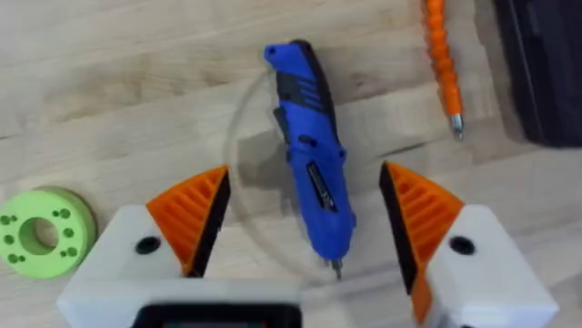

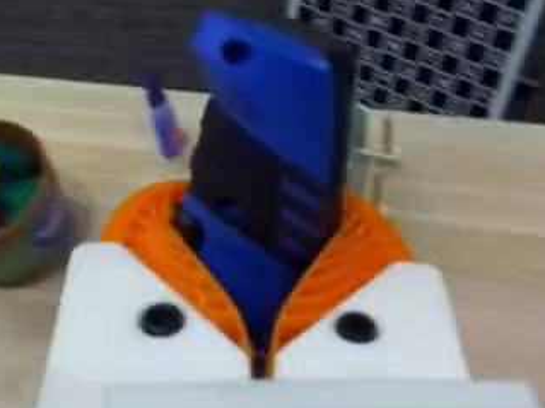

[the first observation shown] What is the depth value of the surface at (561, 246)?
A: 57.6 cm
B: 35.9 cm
B
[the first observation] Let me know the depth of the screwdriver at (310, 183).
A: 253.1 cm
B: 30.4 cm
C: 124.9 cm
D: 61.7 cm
B
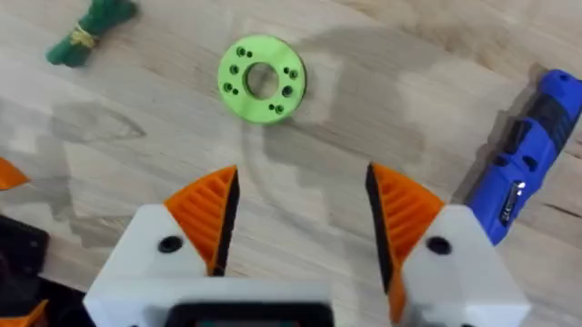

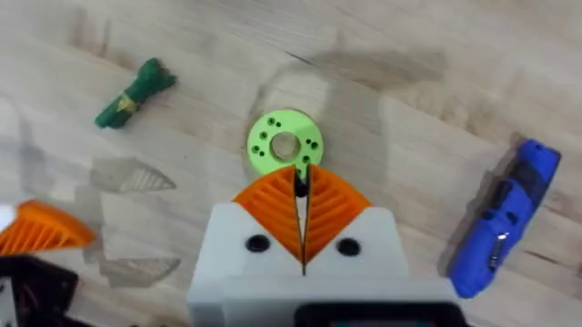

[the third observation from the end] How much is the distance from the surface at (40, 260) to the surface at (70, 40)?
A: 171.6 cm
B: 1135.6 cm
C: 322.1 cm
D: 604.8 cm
A
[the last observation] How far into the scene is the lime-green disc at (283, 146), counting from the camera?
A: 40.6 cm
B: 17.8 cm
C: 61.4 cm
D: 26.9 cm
A
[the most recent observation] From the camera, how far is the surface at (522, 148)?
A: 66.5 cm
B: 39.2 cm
B
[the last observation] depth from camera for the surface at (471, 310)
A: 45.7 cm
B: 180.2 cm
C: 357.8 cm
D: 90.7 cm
A
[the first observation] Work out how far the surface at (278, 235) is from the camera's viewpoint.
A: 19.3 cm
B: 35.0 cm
B
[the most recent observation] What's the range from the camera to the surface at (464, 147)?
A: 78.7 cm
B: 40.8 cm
B
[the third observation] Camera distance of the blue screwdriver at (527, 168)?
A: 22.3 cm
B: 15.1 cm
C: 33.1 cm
C
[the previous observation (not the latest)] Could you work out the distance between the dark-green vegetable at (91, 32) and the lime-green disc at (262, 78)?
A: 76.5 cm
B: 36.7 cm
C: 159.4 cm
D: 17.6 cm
D
